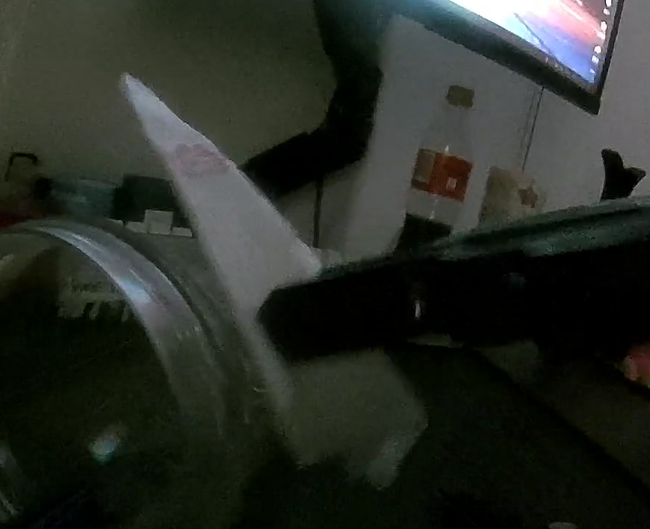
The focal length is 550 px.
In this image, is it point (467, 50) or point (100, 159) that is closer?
point (100, 159)

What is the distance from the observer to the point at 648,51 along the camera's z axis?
2.770ft

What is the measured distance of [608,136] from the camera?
2.809ft

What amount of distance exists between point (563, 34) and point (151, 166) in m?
0.45

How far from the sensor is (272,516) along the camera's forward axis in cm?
17.0

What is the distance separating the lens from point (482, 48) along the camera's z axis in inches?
17.28

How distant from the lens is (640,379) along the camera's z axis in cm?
48.5

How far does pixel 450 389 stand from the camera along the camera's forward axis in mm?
340

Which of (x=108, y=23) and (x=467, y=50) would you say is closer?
(x=108, y=23)

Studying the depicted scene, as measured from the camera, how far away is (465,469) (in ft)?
0.79

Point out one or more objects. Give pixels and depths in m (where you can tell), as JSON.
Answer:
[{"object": "dark bench", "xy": [462, 480], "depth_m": 0.228}, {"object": "clear container", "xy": [87, 382]}]

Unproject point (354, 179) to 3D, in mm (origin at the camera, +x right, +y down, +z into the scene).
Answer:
(38, -109, 693)

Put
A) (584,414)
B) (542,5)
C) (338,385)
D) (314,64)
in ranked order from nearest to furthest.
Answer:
(338,385), (584,414), (542,5), (314,64)

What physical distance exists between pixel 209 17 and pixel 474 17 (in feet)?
0.98

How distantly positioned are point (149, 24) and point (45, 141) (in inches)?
6.66

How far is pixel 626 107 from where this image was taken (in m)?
0.86

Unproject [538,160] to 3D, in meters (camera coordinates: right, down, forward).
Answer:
(0.335, -0.172, 0.807)

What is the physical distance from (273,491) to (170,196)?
14.25 inches
